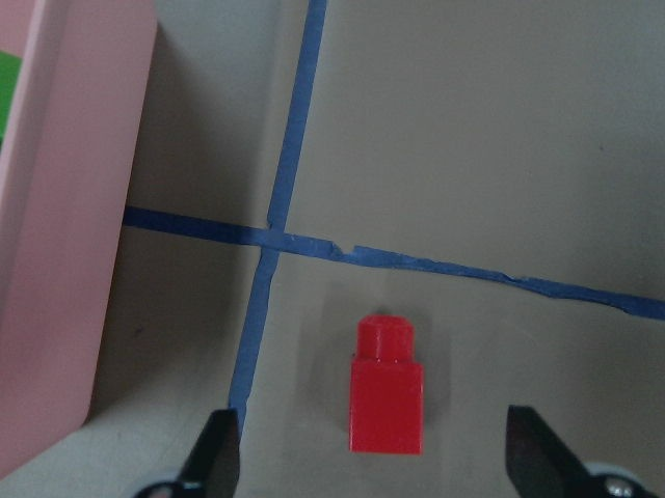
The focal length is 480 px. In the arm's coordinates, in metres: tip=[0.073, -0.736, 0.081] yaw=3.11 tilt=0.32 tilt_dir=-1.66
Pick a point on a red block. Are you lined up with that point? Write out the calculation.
Red block: pixel (387, 378)
Spot straight below the gripper: (361, 407)
Offset right in the image ≈ 0.012 m
Offset up in the image ≈ 0.012 m
Image right, in the arm's axes = (cos(yaw), sin(yaw)) = (cos(3.11), sin(3.11)) = (-1.000, 0.032)
Image up, in the arm's axes = (-sin(yaw), cos(yaw)) = (-0.032, -1.000)
Move = offset right × image right + offset up × image up = 0.012 × (-1.000, 0.032) + 0.012 × (-0.032, -1.000) = (-0.012, -0.012) m
Target = tip + move = (0.073, -0.736) + (-0.012, -0.012) = (0.061, -0.748) m
Length of the move = √((-0.012)² + (-0.012)²) = 0.017 m
Lined up (within 0.02 m)? 0.017 < 0.02, so yes
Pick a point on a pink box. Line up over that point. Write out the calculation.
Pink box: pixel (84, 49)
Spot straight below the gripper: (361, 407)
Offset right in the image ≈ -0.101 m
Offset up in the image ≈ 0.133 m
Image right, in the arm's axes = (cos(yaw), sin(yaw)) = (cos(3.11), sin(3.11)) = (-1.000, 0.032)
Image up, in the arm's axes = (-sin(yaw), cos(yaw)) = (-0.032, -1.000)
Move = offset right × image right + offset up × image up = -0.101 × (-1.000, 0.032) + 0.133 × (-0.032, -1.000) = (0.097, -0.136) m
Target = tip + move = (0.073, -0.736) + (0.097, -0.136) = (0.170, -0.872) m
Length of the move = √(0.097² + (-0.136)²) = 0.167 m
Lined up already (within 0.02 m)? 0.167 ≥ 0.02, so no
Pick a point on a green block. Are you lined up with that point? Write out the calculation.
Green block: pixel (10, 62)
Spot straight below the gripper: (361, 407)
Offset right in the image ≈ -0.157 m
Offset up in the image ≈ 0.154 m
Image right, in the arm's axes = (cos(yaw), sin(yaw)) = (cos(3.11), sin(3.11)) = (-1.000, 0.032)
Image up, in the arm's axes = (-sin(yaw), cos(yaw)) = (-0.032, -1.000)
Move = offset right × image right + offset up × image up = -0.157 × (-1.000, 0.032) + 0.154 × (-0.032, -1.000) = (0.152, -0.159) m
Target = tip + move = (0.073, -0.736) + (0.152, -0.159) = (0.225, -0.895) m
Length of the move = √(0.152² + (-0.159)²) = 0.220 m
Lined up (within 0.02 m)? 0.220 ≥ 0.02, so no
